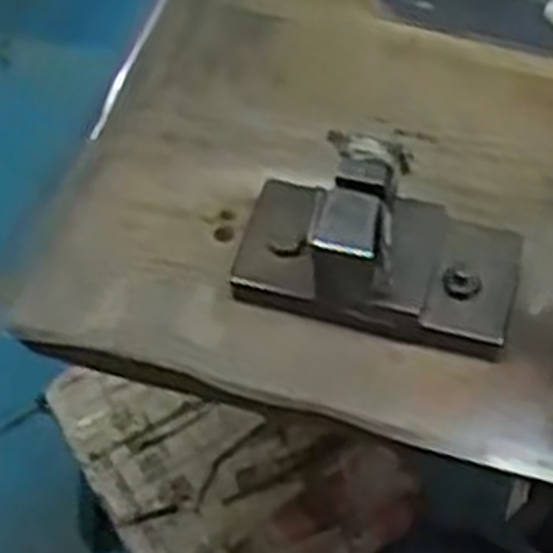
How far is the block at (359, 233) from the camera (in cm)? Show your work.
Edges: (252, 204), (520, 272)
Physical size ≈ 12.7 cm
Apparent size = √((520 − 252)² + (272 − 204)²) = 276 px
Focal length ≈ 1170 px
Depth = focal length × physical size / apparent size = 1170 × 12.7 / 276 = 53.8 cm
